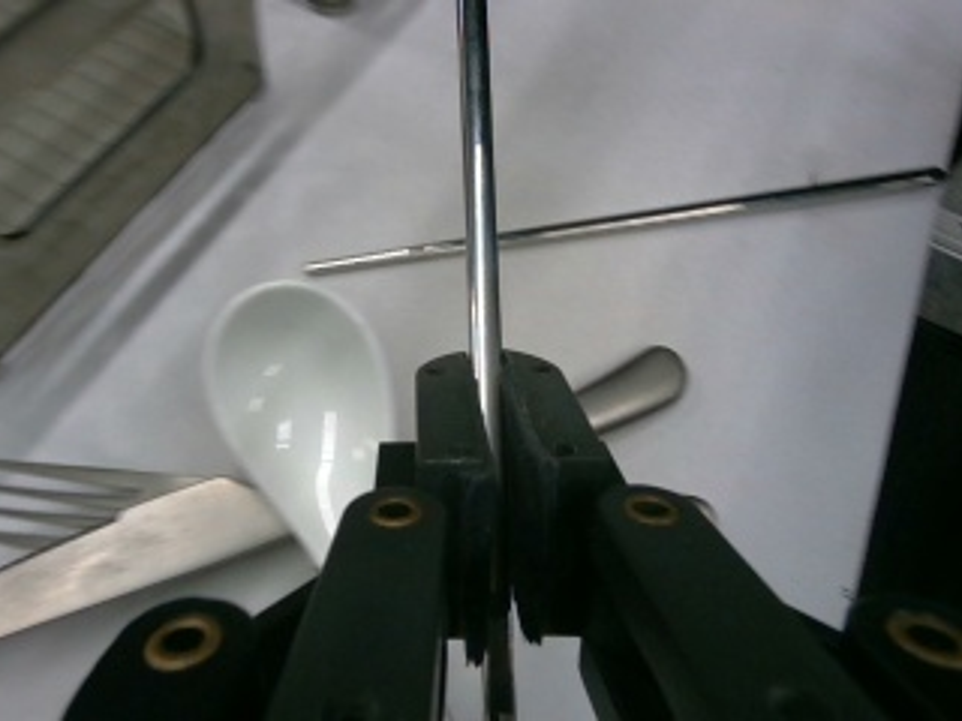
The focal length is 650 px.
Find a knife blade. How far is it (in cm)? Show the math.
Position in the image: (211, 521)
Opposite edges: (20, 561), (42, 624)
Span in pixels = sqrt((42 - 20)^2 + (624 - 561)^2) = 67 px
True span ≈ 1.5 cm
Distance from the camera = focal length * true span / span in pixels = 650 * 1.5 / 67 = 14.6 cm
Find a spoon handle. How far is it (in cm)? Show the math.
Position in the image: (638, 386)
Opposite edges: (623, 365), (647, 413)
Span in pixels = sqrt((647 - 623)^2 + (413 - 365)^2) = 54 px
True span ≈ 1.6 cm
Distance from the camera = focal length * true span / span in pixels = 650 * 1.6 / 54 = 19.3 cm
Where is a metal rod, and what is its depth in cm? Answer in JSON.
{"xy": [870, 187], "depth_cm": 24.7}
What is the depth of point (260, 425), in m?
0.16
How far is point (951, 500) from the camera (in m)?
0.26
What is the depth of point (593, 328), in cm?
21.0
